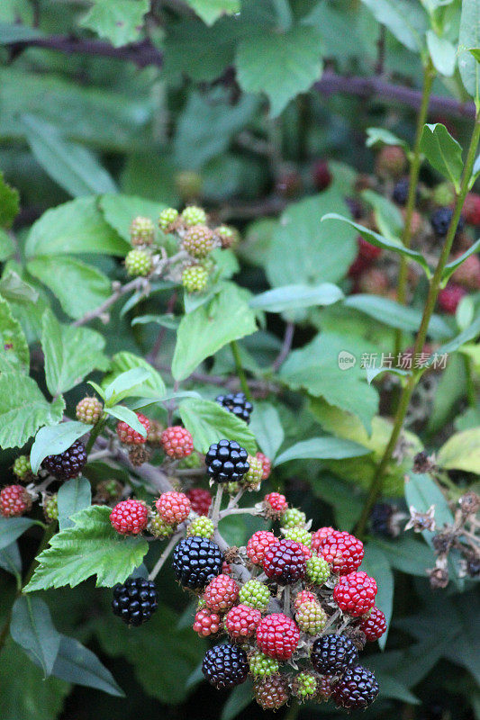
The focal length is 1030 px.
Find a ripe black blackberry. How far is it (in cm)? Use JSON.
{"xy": [196, 562], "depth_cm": 37.2}
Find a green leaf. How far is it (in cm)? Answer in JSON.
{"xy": [87, 553], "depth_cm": 38.6}
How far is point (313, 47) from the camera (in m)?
0.571
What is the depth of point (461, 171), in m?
0.428
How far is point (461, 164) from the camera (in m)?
0.424
